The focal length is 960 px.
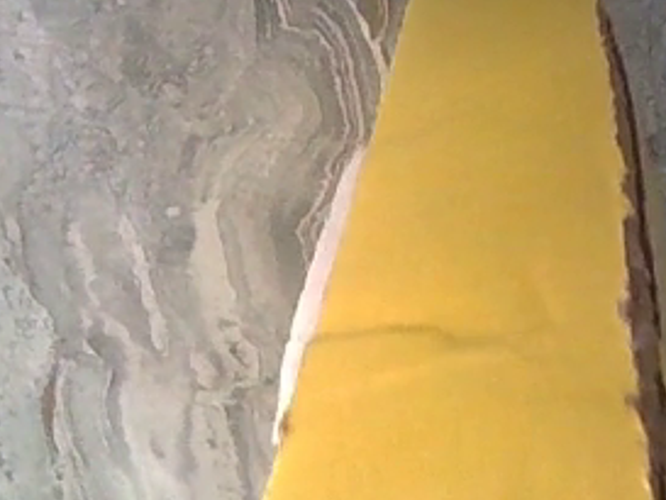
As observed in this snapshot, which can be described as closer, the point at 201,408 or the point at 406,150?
the point at 406,150

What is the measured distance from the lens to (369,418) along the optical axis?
0.268 ft

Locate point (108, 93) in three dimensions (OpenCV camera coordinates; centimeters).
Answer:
(-3.8, -2.7, 17.0)

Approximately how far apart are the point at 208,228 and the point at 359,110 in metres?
0.038

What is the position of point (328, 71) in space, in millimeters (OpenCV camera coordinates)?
(-1, -30, 164)

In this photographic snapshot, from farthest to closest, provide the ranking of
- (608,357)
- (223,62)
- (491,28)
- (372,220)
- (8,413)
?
1. (8,413)
2. (223,62)
3. (491,28)
4. (372,220)
5. (608,357)

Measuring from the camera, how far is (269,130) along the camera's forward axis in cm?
17.2

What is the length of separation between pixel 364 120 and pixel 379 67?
0.011m

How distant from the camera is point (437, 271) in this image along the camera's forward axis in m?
0.092

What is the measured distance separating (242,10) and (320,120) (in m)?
0.023

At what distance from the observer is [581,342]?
0.260 ft

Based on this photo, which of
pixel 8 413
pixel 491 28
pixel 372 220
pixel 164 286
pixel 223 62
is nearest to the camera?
pixel 372 220

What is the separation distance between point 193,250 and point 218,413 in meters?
0.043

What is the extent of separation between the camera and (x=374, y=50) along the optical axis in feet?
0.527

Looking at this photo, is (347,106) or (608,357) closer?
(608,357)

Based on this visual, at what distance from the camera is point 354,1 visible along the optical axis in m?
0.156

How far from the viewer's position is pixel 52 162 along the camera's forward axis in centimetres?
17.9

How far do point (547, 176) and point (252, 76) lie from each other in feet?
0.262

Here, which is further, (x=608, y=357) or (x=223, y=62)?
(x=223, y=62)

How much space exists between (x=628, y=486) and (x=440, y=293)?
0.027 m

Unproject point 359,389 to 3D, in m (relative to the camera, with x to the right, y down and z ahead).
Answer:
(0.003, 0.012, 0.085)

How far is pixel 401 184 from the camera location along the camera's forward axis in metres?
0.106

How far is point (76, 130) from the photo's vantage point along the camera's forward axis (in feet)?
0.574
